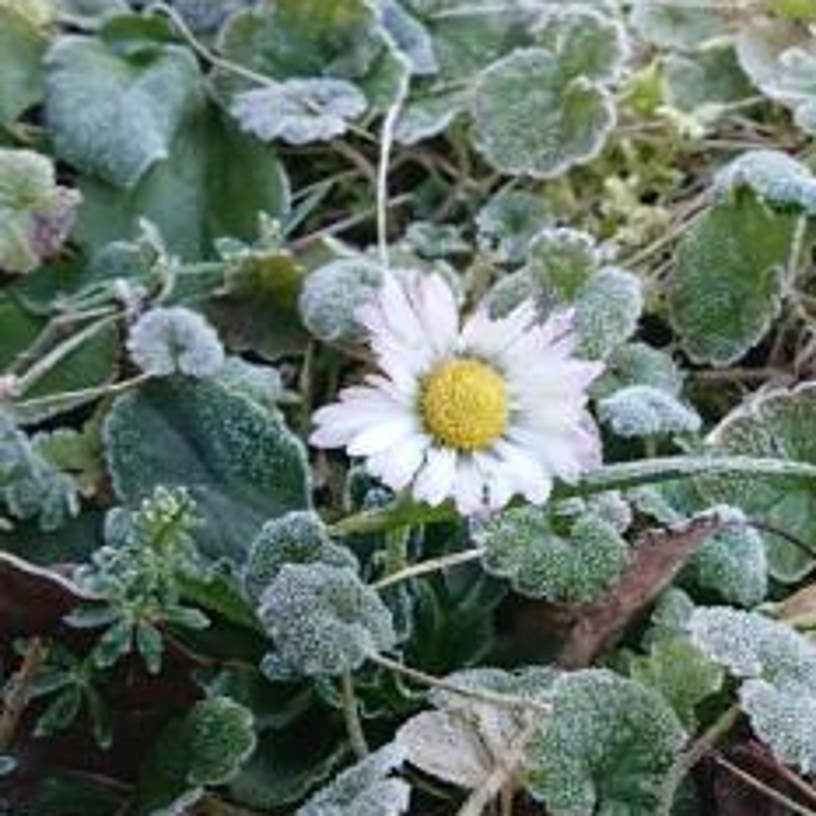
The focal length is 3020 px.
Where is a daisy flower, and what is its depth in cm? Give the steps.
Position in the image: (464, 400)
Edges: (369, 376), (597, 436)
Size in the image = √((597 − 369)² + (436 − 376)²) = 236 px
Actual size ≈ 2.1 cm
Distance from the camera = focal length × actual size / size in the image = 3020 × 2.1 / 236 = 26.9 cm
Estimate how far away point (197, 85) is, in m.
0.334
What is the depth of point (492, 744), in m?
0.262
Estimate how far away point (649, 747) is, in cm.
26.1
